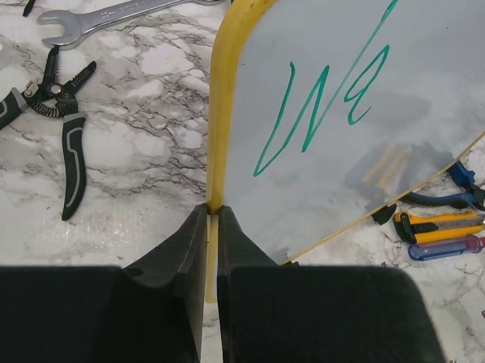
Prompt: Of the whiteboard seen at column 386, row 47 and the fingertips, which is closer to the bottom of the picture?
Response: the fingertips

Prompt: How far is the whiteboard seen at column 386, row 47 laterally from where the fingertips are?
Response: 2.6 inches right

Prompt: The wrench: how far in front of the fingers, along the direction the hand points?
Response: around 10.1 inches

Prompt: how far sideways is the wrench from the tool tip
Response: 6.0 inches left

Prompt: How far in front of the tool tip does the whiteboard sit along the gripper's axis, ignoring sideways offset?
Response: around 1.2 inches

